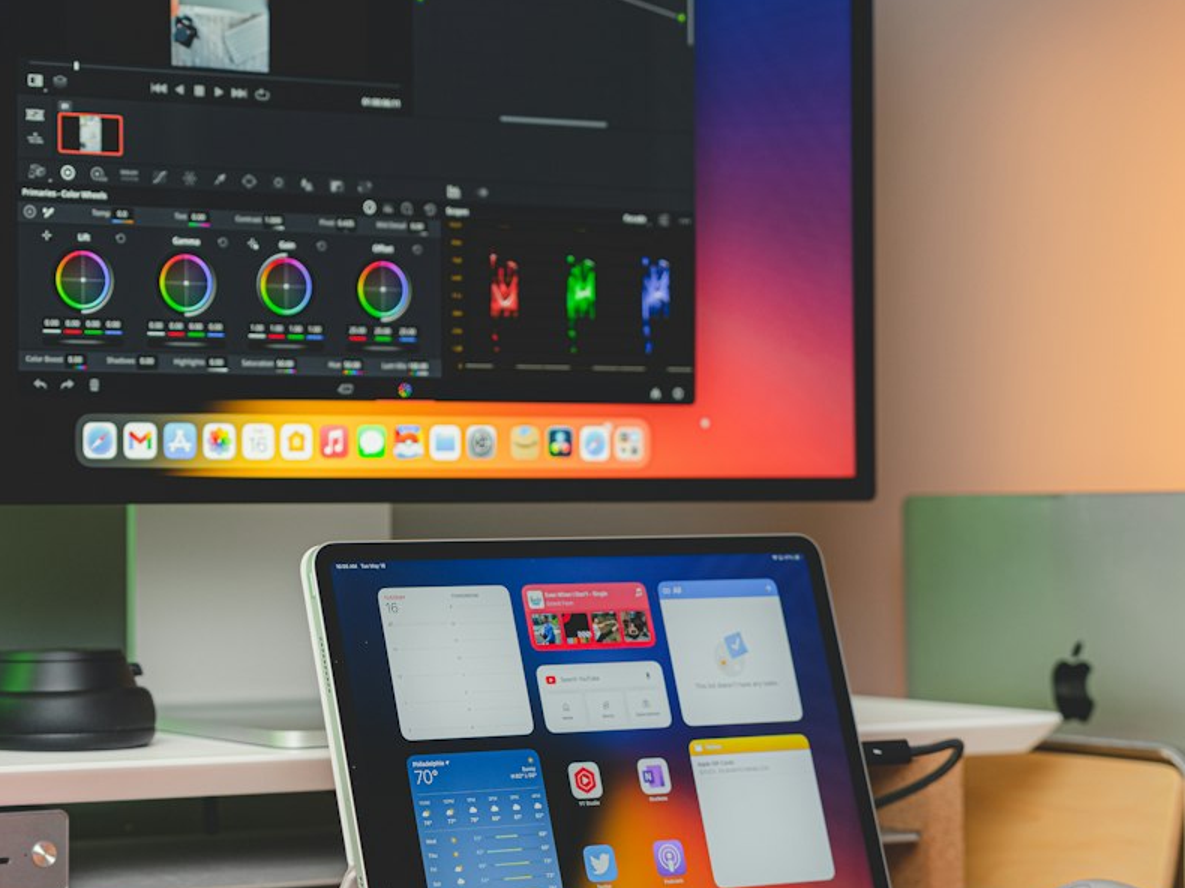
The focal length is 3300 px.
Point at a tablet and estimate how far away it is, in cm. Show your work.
Pixel: (597, 773)
Opposite edges: (321, 678), (884, 875)
Size in the image = √((884 − 321)² + (875 − 678)²) = 596 px
Actual size ≈ 25.7 cm
Depth = focal length × actual size ÷ size in the image = 3300 × 25.7 ÷ 596 = 142.3 cm
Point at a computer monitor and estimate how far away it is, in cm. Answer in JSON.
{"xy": [300, 138], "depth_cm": 156.1}
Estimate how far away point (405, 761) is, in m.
1.383
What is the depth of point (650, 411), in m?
1.646
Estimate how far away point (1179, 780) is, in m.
1.610
